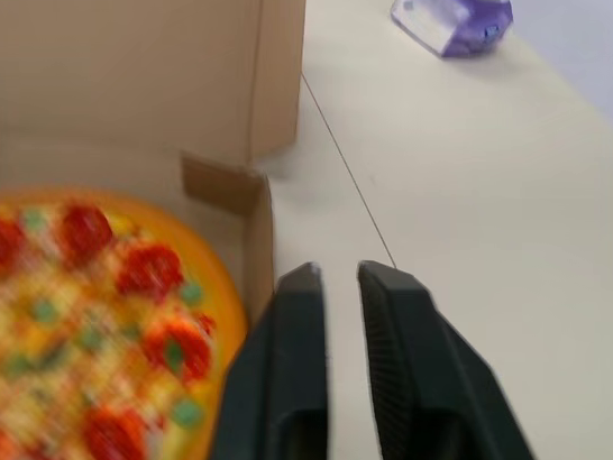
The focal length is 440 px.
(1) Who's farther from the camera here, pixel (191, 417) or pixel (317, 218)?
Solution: Pixel (317, 218).
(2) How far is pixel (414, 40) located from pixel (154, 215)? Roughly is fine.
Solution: 430 mm.
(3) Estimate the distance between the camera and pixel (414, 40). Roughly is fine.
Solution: 532 mm.
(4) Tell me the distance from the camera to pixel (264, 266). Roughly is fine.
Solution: 223 mm.
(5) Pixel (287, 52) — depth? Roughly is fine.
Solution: 303 mm.
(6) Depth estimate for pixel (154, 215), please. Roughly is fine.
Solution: 232 mm.
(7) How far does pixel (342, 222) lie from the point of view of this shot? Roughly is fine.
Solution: 298 mm.
